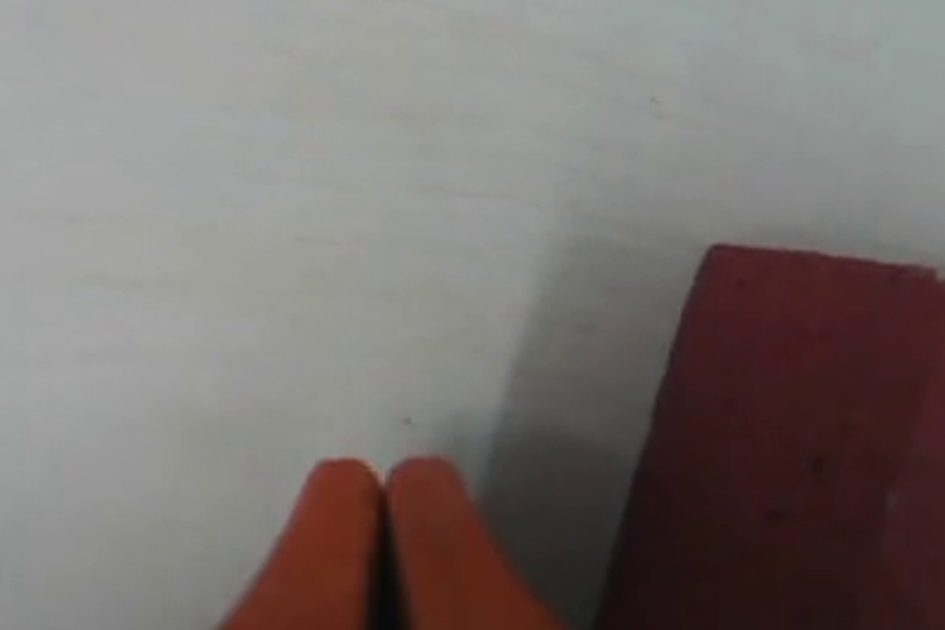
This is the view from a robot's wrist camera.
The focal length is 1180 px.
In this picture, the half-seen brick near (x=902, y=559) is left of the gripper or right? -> Right.
